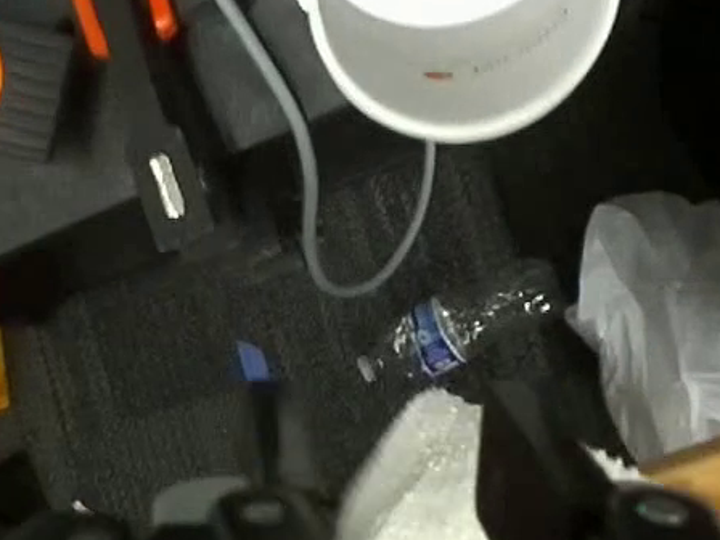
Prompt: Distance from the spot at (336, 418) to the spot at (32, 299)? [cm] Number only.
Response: 35.5

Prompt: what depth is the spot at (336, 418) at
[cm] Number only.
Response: 121.9

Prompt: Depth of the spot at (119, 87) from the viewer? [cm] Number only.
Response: 34.0

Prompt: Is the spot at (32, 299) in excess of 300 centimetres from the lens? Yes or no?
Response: no

